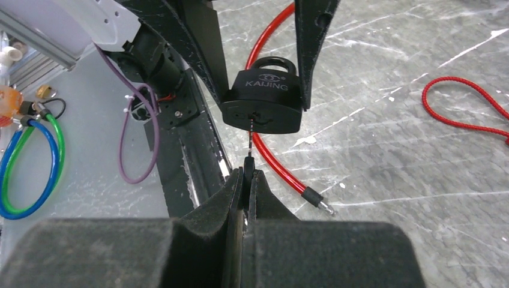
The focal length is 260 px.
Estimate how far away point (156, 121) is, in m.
0.431
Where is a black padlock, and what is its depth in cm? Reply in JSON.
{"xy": [262, 99], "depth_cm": 17.6}
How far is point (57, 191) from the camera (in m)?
0.521
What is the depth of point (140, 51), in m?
0.387
